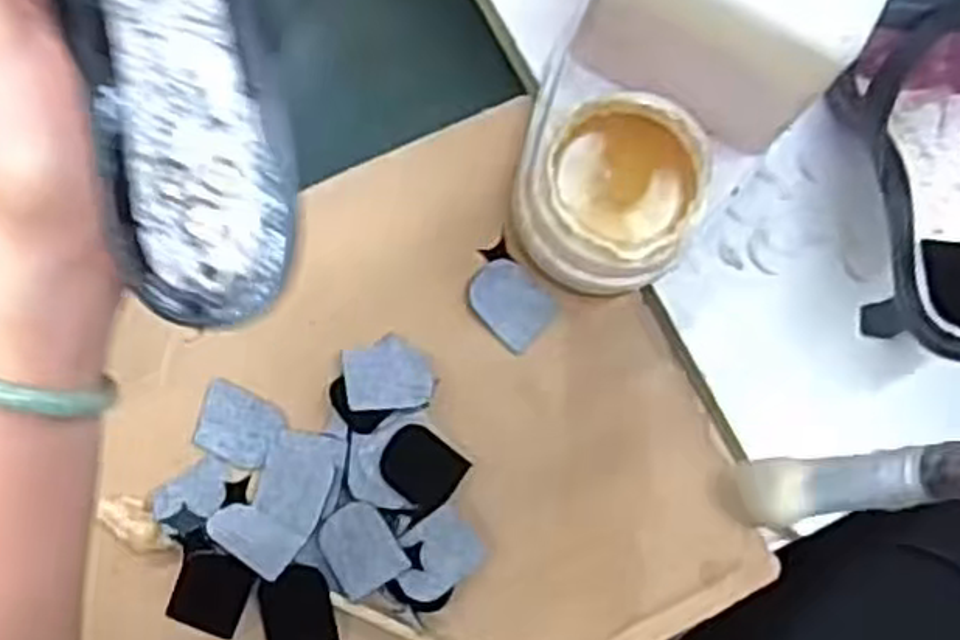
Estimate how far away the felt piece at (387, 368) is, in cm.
45.1
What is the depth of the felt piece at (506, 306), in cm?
46.8
